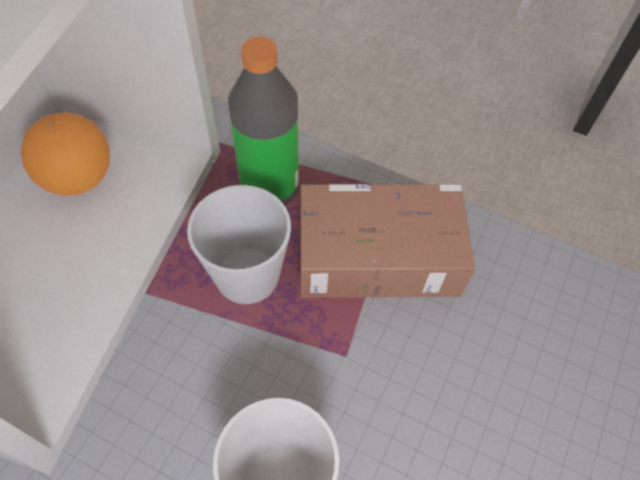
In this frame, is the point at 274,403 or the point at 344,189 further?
the point at 344,189

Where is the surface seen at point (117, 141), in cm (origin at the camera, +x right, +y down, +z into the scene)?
(-22.6, -11.0, 67.8)

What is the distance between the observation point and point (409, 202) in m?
0.59

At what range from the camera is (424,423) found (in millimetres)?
544

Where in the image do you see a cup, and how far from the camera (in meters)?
(241, 241), 0.617 meters

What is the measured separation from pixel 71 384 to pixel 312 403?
214mm

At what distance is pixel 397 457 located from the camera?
52.9 centimetres

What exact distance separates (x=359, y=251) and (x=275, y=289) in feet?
0.33

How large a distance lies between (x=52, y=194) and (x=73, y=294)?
0.408 ft

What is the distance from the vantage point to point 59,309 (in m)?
0.57

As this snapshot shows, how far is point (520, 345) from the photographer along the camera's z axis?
58.4 centimetres

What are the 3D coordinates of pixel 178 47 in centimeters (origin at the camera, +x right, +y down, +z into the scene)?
(-12.8, -17.4, 55.0)

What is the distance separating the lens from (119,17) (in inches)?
21.34

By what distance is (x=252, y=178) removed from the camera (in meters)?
0.61

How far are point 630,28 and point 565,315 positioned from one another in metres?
1.16

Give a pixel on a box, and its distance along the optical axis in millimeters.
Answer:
(384,241), 569 millimeters

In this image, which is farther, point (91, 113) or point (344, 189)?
point (91, 113)

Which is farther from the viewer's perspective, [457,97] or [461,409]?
[457,97]

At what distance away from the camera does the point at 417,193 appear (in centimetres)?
59.9
